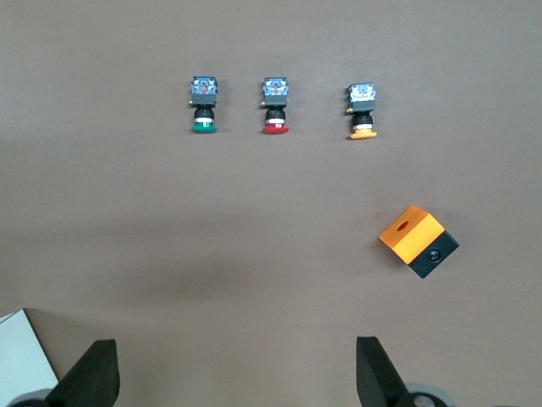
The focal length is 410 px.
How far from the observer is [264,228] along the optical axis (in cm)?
64.0

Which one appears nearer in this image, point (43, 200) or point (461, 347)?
point (43, 200)

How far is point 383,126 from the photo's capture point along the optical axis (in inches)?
24.30

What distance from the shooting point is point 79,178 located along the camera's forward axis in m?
0.625

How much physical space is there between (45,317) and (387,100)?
2.114ft

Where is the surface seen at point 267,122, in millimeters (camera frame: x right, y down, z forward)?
(-5, -118, 591)

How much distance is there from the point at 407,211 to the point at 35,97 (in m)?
0.594

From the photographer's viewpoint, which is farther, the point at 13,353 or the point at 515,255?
the point at 515,255

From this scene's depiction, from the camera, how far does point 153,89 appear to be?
23.85 inches

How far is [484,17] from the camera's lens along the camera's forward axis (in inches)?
23.35

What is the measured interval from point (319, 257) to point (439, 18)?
39.9 centimetres

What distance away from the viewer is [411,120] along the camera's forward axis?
0.616m

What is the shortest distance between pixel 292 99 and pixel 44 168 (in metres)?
0.398

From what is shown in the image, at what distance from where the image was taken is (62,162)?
0.622 m

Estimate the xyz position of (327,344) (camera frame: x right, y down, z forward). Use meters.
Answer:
(0.092, 0.231, 0.671)

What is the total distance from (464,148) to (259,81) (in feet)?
1.078

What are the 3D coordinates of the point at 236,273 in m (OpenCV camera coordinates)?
(-0.054, 0.112, 0.651)

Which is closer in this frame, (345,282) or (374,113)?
(374,113)

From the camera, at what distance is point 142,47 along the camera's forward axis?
59.6 centimetres

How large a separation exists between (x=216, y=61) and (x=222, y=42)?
28mm

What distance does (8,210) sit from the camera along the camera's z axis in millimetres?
632
